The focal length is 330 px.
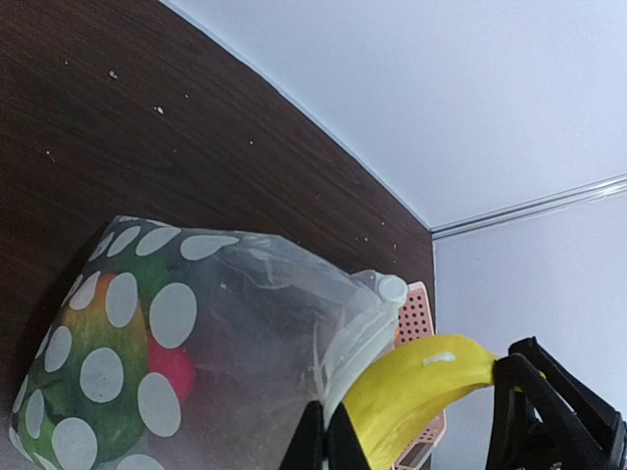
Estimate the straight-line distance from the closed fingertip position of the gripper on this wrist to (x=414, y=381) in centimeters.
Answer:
7.9

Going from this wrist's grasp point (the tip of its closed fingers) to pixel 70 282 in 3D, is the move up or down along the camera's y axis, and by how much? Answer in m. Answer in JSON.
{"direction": "up", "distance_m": 0.020}

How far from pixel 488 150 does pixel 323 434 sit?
69.2 cm

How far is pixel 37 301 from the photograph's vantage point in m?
0.20

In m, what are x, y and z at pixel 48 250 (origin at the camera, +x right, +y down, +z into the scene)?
(-0.233, 0.005, 0.214)

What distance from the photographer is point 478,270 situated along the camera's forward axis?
809 millimetres

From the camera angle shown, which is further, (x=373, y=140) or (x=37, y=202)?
(x=373, y=140)

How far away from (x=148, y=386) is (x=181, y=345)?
0.085 ft

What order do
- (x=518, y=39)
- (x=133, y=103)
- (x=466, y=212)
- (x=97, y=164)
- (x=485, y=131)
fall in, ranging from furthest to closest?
(x=466, y=212) → (x=485, y=131) → (x=518, y=39) → (x=133, y=103) → (x=97, y=164)

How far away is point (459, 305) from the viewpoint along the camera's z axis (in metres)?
0.81

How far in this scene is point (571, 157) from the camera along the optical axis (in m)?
0.59

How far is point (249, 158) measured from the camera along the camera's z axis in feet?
1.40

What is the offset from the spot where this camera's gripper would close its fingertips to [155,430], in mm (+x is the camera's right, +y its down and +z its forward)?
(-73, 28, 22)

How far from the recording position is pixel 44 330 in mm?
197

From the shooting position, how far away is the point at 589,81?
409mm

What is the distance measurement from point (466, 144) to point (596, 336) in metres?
0.53

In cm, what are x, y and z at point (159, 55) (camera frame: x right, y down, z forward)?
(-20.6, -24.0, 33.6)

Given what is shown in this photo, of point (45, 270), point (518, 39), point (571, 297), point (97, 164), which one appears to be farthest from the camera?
point (571, 297)

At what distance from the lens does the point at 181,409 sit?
11.7cm

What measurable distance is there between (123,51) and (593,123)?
0.82 metres

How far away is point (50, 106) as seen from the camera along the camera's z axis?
8.92 inches

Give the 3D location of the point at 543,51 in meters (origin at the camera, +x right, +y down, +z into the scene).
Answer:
(0.361, -0.315, 0.390)

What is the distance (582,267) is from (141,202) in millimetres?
878

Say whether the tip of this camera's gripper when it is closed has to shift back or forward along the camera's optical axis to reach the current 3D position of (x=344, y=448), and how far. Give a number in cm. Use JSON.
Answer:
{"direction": "back", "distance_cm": 2.7}

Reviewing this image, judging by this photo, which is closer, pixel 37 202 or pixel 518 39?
pixel 37 202

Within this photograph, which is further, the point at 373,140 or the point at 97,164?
the point at 373,140

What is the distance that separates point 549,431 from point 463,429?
2.258ft
